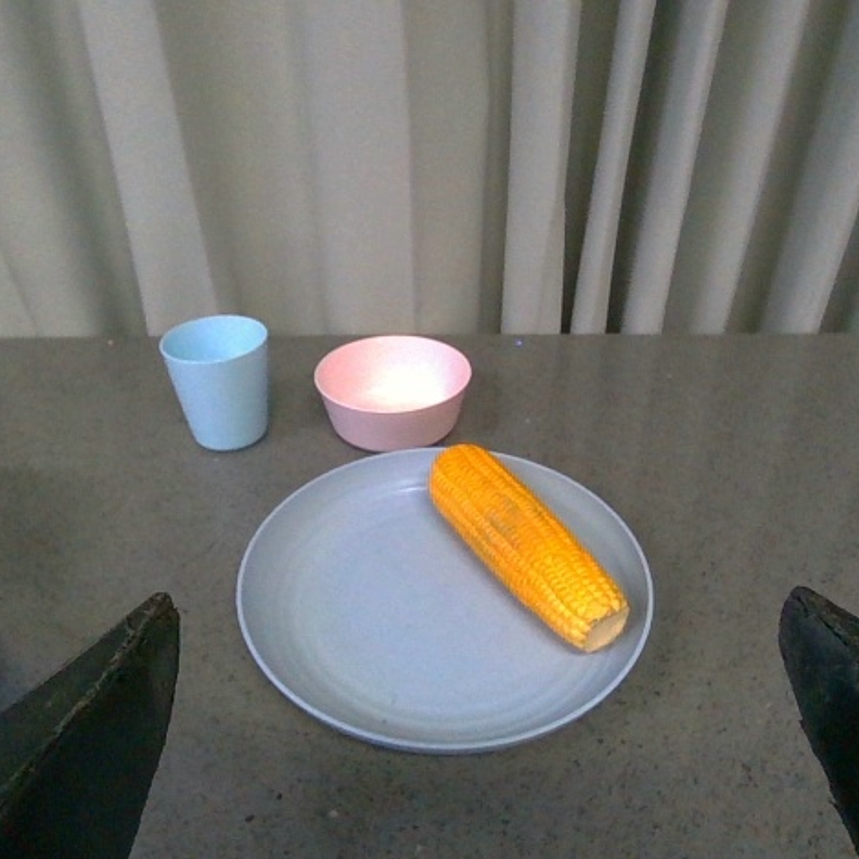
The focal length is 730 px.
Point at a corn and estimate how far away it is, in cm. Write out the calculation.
Location: (503, 521)
Edge pixels: (496, 575), (556, 519)
Size in the image = √((556 − 496)² + (575 − 519)²) = 82 px
Physical size ≈ 4.5 cm
Distance from the camera = focal length × physical size ÷ size in the image = 730 × 4.5 ÷ 82 = 40.1 cm
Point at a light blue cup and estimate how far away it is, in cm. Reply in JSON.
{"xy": [207, 382], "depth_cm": 51.5}
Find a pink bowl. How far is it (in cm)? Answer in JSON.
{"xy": [390, 388], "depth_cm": 61.7}
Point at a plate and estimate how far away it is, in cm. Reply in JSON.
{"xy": [373, 620], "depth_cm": 40.5}
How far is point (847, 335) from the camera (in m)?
0.729
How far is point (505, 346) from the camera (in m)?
0.711
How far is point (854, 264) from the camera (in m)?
0.698
